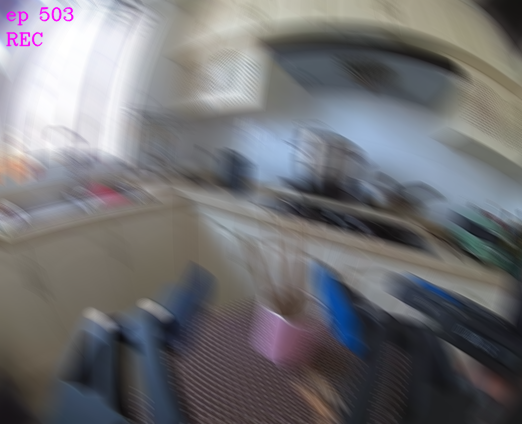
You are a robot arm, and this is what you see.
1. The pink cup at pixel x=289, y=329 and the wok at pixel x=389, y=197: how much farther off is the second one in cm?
42.5 centimeters
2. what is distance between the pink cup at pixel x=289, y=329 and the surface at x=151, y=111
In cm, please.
152.7 centimeters
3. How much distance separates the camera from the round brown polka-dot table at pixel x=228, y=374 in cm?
23.1 centimeters
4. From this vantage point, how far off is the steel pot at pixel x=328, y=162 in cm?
80.6 centimeters
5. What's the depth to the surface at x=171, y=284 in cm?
101.6 centimeters
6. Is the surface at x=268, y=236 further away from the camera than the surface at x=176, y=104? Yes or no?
no
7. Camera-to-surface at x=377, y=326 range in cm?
6.0 centimeters
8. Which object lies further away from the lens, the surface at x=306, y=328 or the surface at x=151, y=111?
the surface at x=151, y=111
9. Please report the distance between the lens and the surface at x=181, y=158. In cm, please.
149.9 centimeters
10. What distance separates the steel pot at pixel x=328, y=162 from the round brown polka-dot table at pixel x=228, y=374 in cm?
81.4 centimeters
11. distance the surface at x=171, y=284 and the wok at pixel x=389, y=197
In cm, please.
116.2 centimeters
